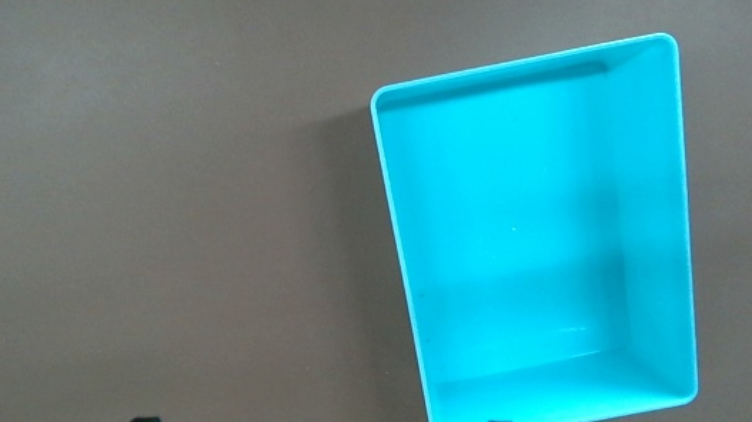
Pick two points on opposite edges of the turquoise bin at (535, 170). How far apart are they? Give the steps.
True size ~ 25.6 cm
Opposite edges: (402, 269), (687, 216)
Size in pixels = sqrt((687 - 402)**2 + (269 - 216)**2) = 290 px
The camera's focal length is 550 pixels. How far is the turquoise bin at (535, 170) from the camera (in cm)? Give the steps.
Distance = focal length * true size / size in pixels = 550 * 25.6 / 290 = 48.6 cm
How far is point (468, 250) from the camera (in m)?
0.553
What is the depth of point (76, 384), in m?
0.571
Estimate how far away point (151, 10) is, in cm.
49.6
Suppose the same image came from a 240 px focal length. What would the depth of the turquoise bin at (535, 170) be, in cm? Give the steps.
Distance = focal length * true size / size in pixels = 240 * 25.6 / 290 = 21.2 cm
